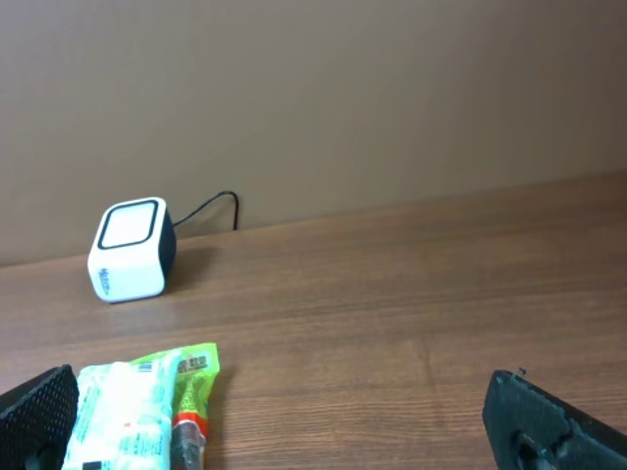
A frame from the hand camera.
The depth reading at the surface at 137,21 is 51.4 cm.
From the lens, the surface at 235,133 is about 57.9 cm away.
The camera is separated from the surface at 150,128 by 57.3 cm.
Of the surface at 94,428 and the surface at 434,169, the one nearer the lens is the surface at 94,428.
